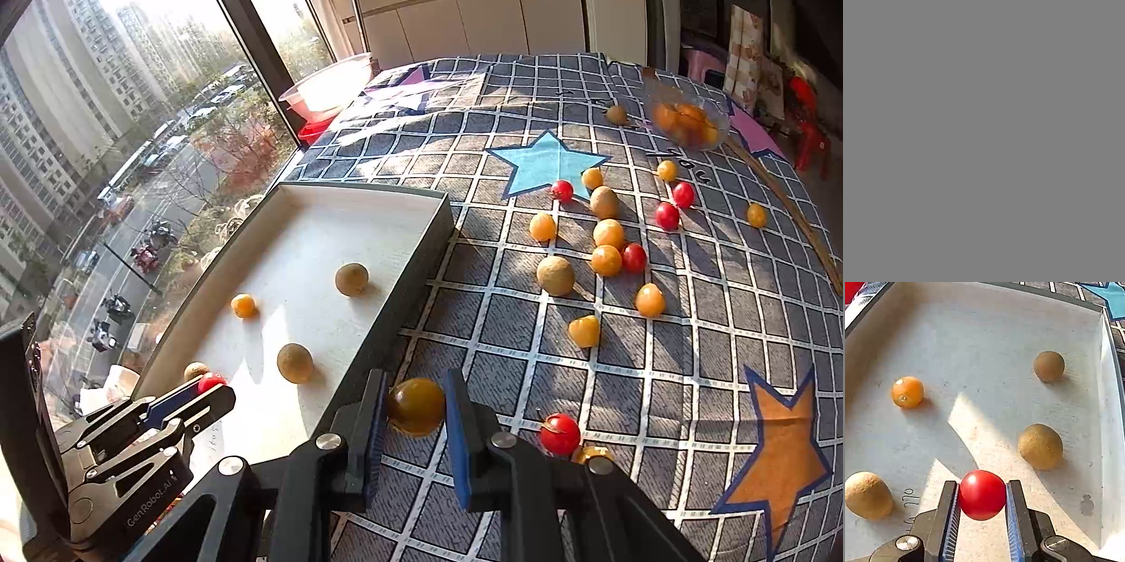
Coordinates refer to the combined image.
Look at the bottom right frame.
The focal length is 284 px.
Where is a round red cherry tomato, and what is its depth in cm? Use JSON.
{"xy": [981, 494], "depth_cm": 10.7}
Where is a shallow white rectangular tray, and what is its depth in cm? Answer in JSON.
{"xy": [1118, 396], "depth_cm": 18.3}
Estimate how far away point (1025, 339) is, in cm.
25.3
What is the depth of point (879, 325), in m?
0.233
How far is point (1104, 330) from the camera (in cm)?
23.5
